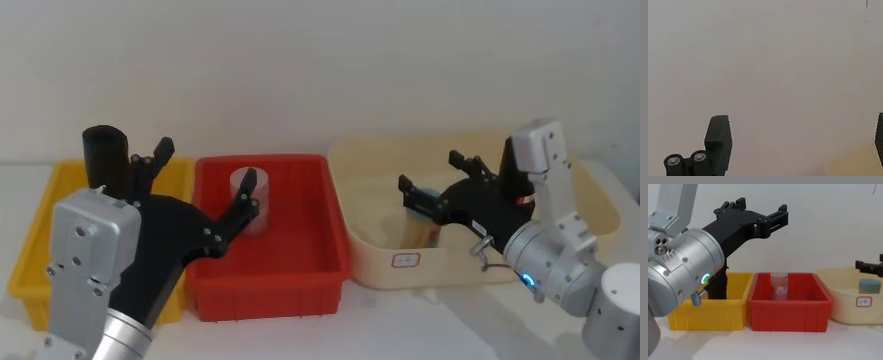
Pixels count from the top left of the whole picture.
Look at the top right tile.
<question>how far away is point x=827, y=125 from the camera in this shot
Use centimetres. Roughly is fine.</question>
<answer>56 centimetres.</answer>
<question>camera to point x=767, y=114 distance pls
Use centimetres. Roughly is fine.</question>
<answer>52 centimetres.</answer>
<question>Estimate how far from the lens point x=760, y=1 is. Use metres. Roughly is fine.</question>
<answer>0.49 metres.</answer>
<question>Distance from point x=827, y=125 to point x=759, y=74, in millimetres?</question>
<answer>152 millimetres.</answer>
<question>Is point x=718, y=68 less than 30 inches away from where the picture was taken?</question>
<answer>Yes.</answer>
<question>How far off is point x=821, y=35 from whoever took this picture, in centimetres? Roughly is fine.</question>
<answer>54 centimetres.</answer>
